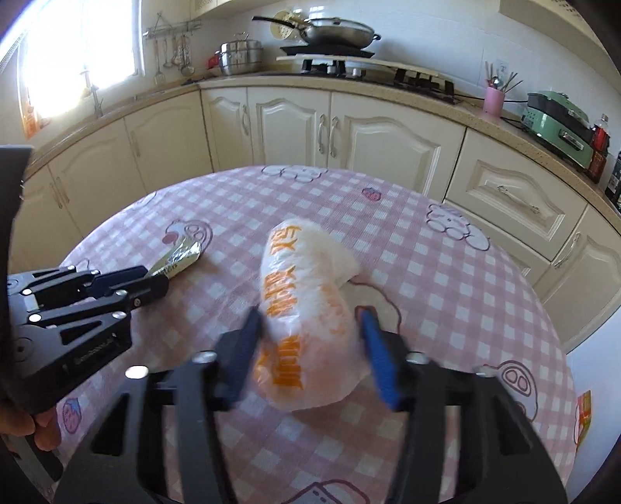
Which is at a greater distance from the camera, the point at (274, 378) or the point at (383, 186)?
point at (383, 186)
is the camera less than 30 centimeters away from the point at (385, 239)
Yep
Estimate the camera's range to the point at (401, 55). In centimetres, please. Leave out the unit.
76.9
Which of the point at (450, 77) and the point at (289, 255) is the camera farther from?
point at (450, 77)
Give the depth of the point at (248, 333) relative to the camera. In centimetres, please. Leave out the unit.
9.3
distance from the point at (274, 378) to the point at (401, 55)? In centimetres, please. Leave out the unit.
126.1
